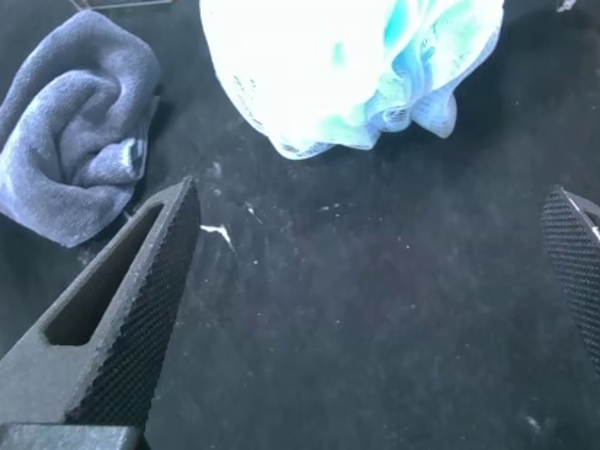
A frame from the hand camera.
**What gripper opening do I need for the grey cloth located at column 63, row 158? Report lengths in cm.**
About 8.8 centimetres

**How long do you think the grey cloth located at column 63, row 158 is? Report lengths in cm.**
About 12.6 centimetres

